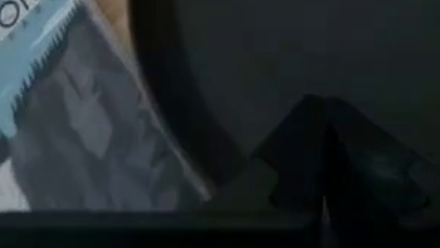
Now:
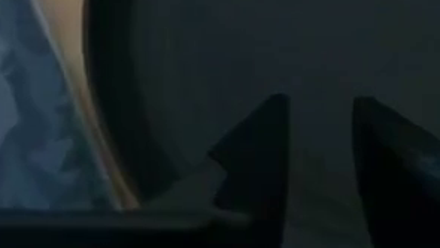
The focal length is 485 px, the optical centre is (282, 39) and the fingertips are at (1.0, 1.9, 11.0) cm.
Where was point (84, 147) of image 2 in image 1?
[164, 144]
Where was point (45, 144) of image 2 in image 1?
[133, 147]
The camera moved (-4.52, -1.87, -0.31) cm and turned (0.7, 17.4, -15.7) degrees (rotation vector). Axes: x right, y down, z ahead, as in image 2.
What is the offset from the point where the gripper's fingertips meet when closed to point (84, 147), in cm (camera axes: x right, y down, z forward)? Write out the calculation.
In image 1: (164, 144)
Lens distortion: small
With the camera's turn undone = (164, 144) rotated by (-0.7, -17.4, 15.7) degrees = (-39, 102)
Disparity in x = -39 - 84 = -123 px
Pixels from centre = -39 - 282 = -321 px
Depth = (focal length · move right - pixels from centre · move ahead) / disparity = (485 · (-4.52) - (-321) · (-0.31)) / (-123) = (-2192.2 - 99.51) / (-123) = -2291.71 / (-123) = 18.6 cm
Right of the camera = (x - centre x) · depth / focal length = (84 - 282) · 18.6 / 485 = -7.6 cm
Down from the camera = (y - centre y) · depth / focal length = (147 - 39) · 18.6 / 485 = 4.1 cm
From the fingertips = (right, down, depth) - fingertips = (-7.6, 4.1, 18.6) - (1.0, 1.9, 11.0) = (-8.6, 2.2, 7.6) cm
Is that point where the fingertips would close? no
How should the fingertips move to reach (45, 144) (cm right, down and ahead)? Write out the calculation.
In image 1: (133, 147)
Lens distortion: small
With the camera's turn undone = (133, 147) rotated by (-0.7, -17.4, 15.7) degrees = (-81, 98)
Disparity in x = -81 - 45 = -126 px
Pixels from centre = -81 - 282 = -363 px
Depth = (focal length · move right - pixels from centre · move ahead) / disparity = (485 · (-4.52) - (-363) · (-0.31)) / (-126) = (-2192.2 - 112.53) / (-126) = -2304.73 / (-126) = 18.3 cm
Right of the camera = (x - centre x) · depth / focal length = (45 - 282) · 18.3 / 485 = -8.9 cm
Down from the camera = (y - centre y) · depth / focal length = (144 - 39) · 18.3 / 485 = 4.0 cm
From the fingertips = (right, down, depth) - fingertips = (-8.9, 4.0, 18.3) - (1.0, 1.9, 11.0) = (-9.9, 2.1, 7.3) cm
Is that point where the fingertips would close? no
